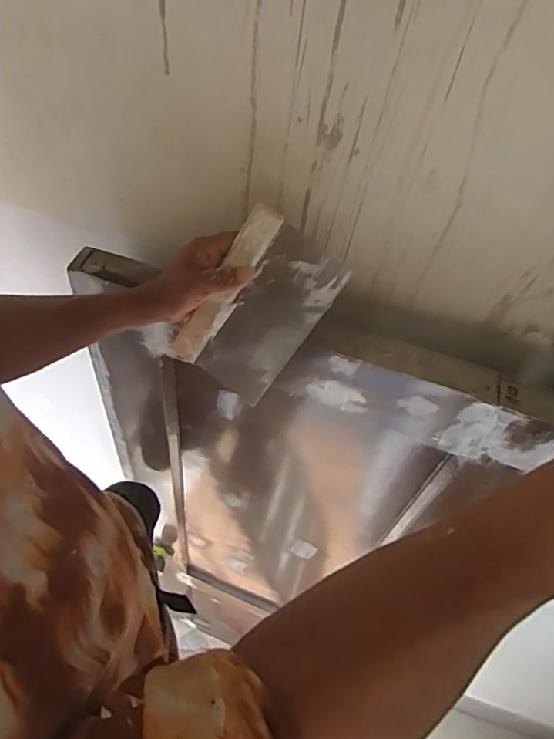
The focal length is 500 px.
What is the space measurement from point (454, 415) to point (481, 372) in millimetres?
57

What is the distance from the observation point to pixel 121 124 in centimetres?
50.2

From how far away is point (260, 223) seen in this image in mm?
470

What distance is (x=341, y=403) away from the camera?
24.24 inches

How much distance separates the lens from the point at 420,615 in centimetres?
29.3

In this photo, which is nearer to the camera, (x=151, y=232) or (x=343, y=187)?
(x=343, y=187)

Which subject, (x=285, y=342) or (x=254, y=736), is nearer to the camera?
(x=254, y=736)

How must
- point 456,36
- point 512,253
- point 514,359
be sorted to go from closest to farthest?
point 456,36 → point 512,253 → point 514,359

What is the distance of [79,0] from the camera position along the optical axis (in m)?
0.406

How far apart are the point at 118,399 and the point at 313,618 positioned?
0.598 metres

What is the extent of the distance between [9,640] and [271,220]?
375mm

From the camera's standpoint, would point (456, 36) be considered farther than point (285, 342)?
No

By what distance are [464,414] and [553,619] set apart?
129.3 cm

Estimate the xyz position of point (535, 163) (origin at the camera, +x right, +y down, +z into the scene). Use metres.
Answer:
(0.232, -0.191, 0.435)

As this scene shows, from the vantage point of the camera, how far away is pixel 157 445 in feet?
2.958

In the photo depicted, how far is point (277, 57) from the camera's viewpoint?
40.9 cm

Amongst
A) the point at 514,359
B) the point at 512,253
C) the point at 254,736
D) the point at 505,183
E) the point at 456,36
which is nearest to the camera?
the point at 254,736

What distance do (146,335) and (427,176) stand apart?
1.262 feet

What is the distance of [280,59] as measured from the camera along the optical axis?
410 millimetres

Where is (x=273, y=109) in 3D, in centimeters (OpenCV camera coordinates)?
(-0.5, -25.5, 44.9)

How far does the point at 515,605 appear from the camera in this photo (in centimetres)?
29.1

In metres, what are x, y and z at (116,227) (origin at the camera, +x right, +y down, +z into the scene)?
(-0.216, -0.196, 0.634)

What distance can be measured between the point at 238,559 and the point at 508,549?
1124mm
